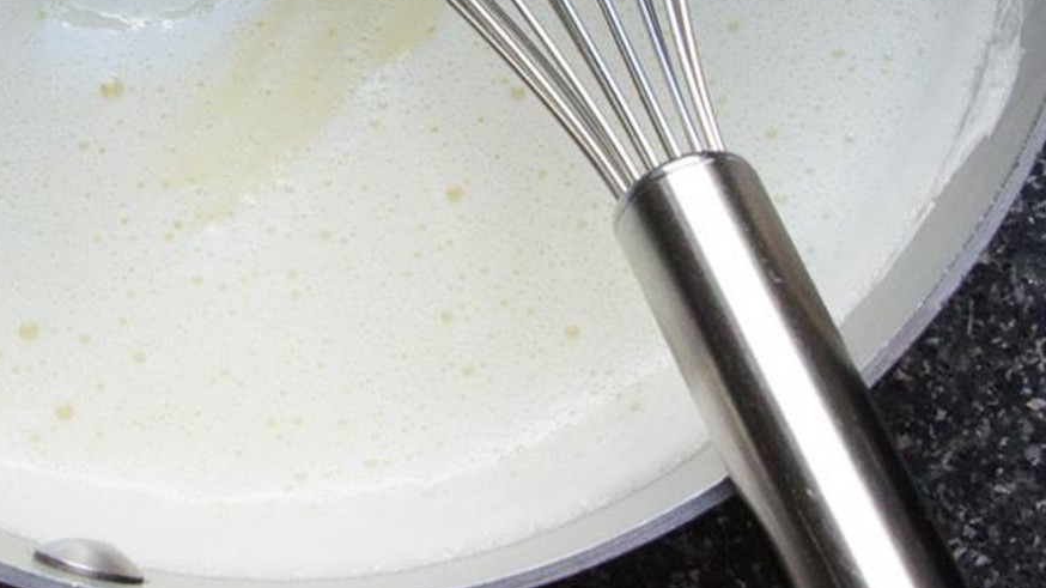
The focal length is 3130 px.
Taking its longest dimension, the metal rivet on pan seen at (89, 561) measures about 1.7 cm.
